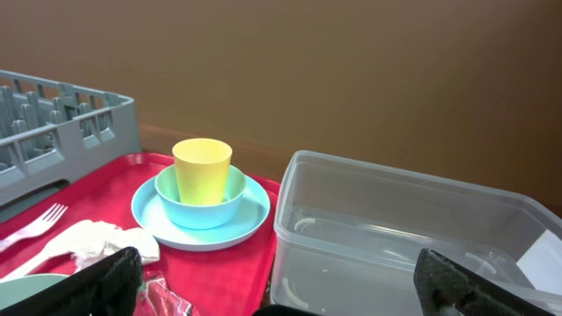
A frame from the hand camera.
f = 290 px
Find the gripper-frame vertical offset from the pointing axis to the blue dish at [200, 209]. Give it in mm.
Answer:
122 mm down
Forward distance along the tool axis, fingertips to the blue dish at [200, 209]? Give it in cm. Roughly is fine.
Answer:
20 cm
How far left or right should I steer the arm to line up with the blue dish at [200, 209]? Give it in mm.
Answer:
92 mm to the left
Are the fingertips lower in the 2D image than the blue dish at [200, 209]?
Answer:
yep
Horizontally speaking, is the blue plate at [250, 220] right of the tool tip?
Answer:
nope
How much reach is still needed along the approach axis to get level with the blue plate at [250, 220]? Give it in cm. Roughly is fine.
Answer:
24 cm
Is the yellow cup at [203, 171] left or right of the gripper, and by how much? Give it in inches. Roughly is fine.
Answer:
4 in to the left
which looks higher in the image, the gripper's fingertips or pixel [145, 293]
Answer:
the gripper's fingertips
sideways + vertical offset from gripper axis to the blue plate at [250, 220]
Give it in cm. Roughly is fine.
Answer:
4 cm to the left / 17 cm down
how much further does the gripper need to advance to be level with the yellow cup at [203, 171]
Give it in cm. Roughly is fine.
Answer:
23 cm
